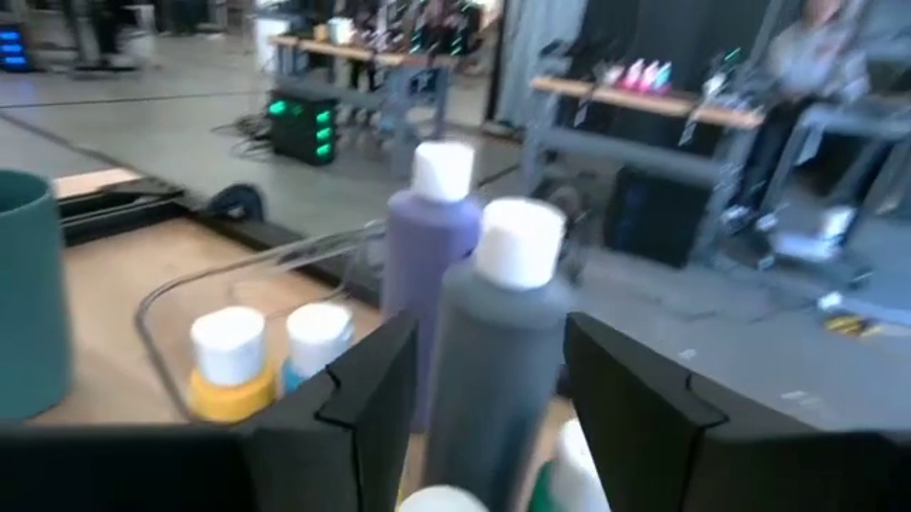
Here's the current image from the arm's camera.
Query: Advance the TCP 5.4 centimetres along its approach direction: would it remain short of the lilac bottle at (434,212)?
(A) No (B) Yes
Result: (B) Yes
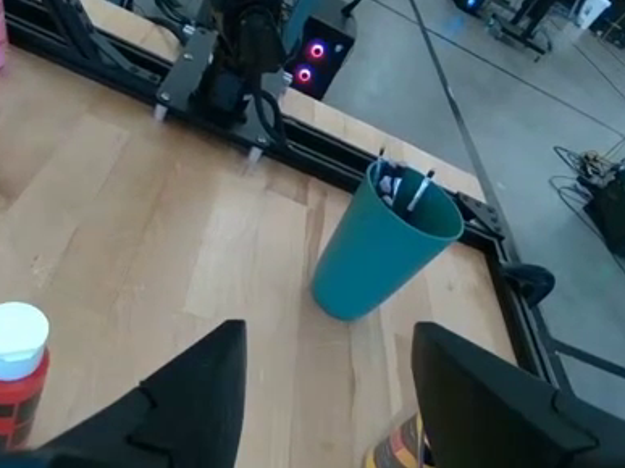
Query: Advance the TCP 17 centimetres along its approach direction: would it remain short of the red bottle at (7,355)?
(A) No (B) Yes
Result: (A) No
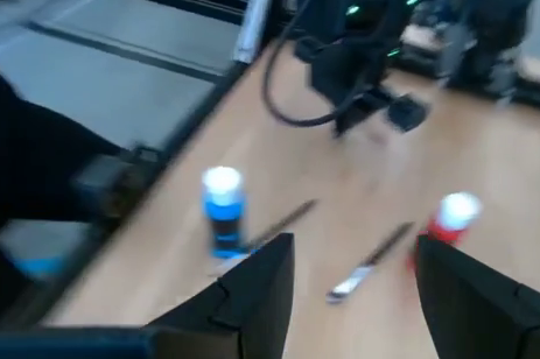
Query: Advance the TCP 40 centimetres along its approach direction: would it remain short of the white cap at (223,177)?
(A) Yes (B) No
Result: (B) No
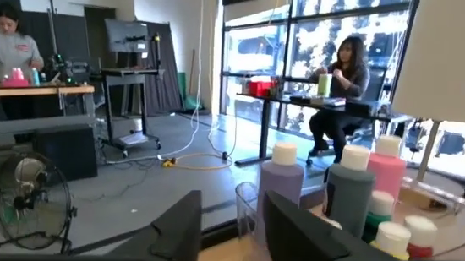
Query: Advance the TCP 30 centimetres along its approach direction: would it remain short of the white cap at (357,153)?
(A) Yes (B) No
Result: (B) No
